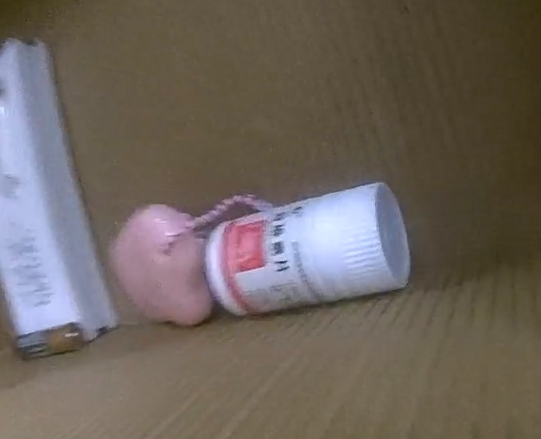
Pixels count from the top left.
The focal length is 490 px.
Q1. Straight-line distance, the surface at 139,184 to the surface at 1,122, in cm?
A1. ~7.4 centimeters

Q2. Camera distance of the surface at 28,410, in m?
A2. About 0.111 meters.

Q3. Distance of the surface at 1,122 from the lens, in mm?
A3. The depth is 176 millimeters.

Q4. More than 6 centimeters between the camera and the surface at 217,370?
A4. yes

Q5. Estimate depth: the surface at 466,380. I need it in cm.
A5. Roughly 6.2 centimeters.

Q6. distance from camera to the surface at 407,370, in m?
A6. That's 0.072 meters.

